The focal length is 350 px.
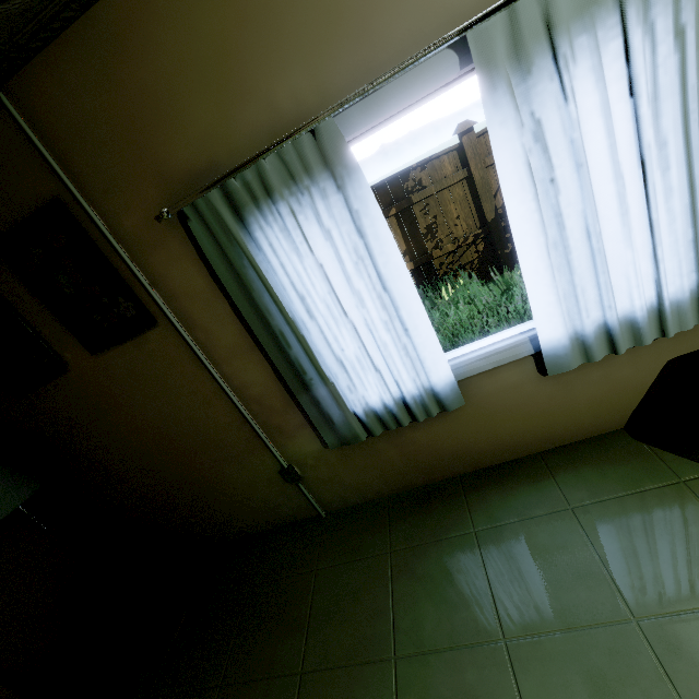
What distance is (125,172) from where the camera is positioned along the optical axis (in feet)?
5.09

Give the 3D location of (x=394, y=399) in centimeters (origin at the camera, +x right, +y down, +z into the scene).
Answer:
(25, 28, 197)

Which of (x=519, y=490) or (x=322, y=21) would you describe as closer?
(x=322, y=21)

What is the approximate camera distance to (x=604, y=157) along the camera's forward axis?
137cm

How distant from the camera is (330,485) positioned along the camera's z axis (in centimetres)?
239

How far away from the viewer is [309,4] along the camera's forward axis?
1.26 metres

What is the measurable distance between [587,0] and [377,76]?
72 centimetres

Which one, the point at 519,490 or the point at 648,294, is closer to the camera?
the point at 648,294

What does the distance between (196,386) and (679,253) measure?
8.15ft

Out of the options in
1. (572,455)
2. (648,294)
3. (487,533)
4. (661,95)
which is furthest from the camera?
(572,455)

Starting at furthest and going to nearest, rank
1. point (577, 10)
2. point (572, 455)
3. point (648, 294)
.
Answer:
point (572, 455) → point (648, 294) → point (577, 10)

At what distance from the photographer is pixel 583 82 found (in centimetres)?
127

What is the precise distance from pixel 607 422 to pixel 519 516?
756 mm

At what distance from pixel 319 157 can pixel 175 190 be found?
68 centimetres

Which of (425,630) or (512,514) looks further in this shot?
(512,514)

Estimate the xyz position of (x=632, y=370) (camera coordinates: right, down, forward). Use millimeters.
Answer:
(1498, 113, 1848)

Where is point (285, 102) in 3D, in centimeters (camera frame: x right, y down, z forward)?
(-26, -99, 140)

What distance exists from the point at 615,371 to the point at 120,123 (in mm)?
2630

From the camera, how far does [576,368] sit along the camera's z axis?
1.86 m

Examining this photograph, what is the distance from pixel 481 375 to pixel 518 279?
13.9 feet

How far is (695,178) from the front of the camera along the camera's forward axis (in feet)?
4.50

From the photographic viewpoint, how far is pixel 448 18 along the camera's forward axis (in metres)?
1.25

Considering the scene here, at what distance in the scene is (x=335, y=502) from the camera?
247 centimetres
